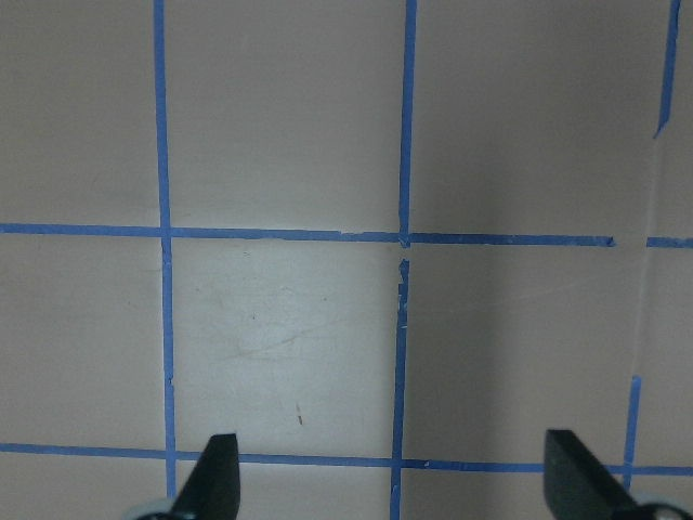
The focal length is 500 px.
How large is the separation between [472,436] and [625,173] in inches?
11.88

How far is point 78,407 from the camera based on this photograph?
0.534 metres

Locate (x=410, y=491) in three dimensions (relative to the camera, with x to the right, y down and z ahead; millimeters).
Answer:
(65, 244, 534)

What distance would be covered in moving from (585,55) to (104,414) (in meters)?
0.602

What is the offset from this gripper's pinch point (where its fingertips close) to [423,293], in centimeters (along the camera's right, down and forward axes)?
(6.2, -2.6, 34.4)

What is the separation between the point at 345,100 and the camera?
48.2 cm

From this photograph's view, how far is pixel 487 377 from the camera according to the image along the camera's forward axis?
51.4 cm

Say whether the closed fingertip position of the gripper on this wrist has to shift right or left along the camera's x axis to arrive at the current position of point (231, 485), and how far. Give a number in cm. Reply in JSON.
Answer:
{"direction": "left", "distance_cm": 4.5}

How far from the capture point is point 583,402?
513mm

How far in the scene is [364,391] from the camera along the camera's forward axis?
52.1 centimetres

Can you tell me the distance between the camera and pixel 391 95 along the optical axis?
1.574 feet

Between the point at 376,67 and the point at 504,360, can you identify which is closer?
the point at 376,67

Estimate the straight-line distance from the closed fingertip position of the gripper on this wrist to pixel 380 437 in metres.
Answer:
0.389

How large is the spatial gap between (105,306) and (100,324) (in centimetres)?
2.1

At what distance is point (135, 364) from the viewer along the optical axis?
0.525m

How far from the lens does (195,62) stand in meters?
0.481

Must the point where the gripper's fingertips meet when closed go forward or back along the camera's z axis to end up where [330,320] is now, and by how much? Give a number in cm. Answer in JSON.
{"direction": "forward", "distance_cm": 35.1}

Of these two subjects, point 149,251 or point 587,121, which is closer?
point 587,121

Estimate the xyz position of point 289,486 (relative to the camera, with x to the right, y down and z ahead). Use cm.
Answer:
(-6.4, 24.1, 53.8)

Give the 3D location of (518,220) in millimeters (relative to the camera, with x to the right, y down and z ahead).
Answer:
(165, -41, 491)

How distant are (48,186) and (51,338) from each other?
15.7cm

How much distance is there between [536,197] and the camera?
0.487m

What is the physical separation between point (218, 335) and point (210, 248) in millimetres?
90

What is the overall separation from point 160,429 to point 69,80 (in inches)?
14.37
